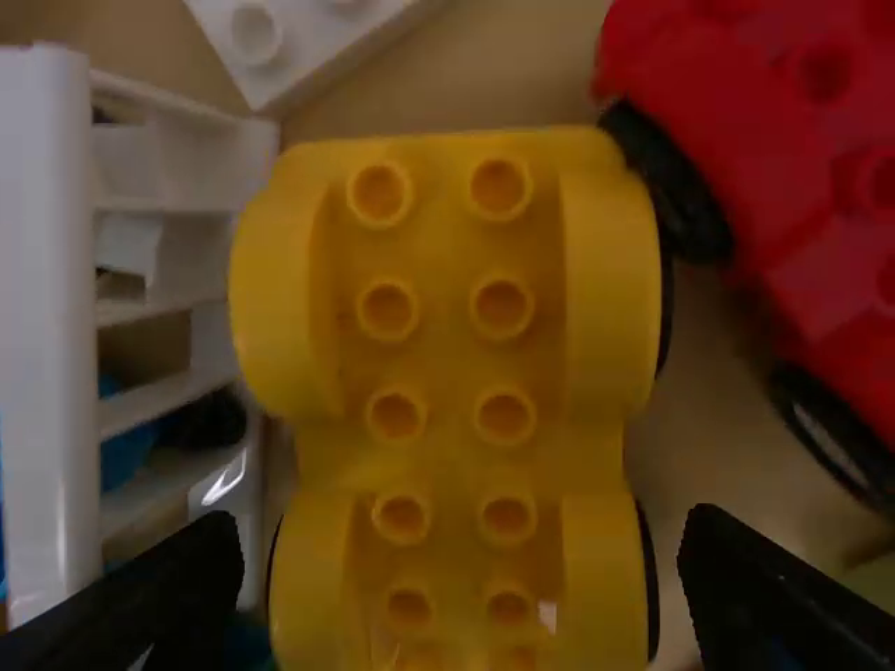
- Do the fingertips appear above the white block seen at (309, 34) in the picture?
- No.
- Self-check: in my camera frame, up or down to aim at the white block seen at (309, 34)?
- Up.
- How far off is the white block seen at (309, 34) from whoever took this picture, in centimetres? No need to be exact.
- 9 centimeters.
